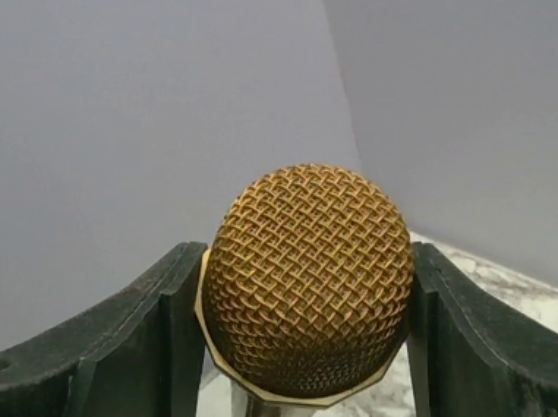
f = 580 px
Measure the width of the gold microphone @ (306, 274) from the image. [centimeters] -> The estimated width of the gold microphone @ (306, 274) is 4.4 centimeters.
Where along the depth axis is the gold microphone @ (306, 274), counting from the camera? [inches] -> The estimated depth of the gold microphone @ (306, 274) from the camera is 4.2 inches.
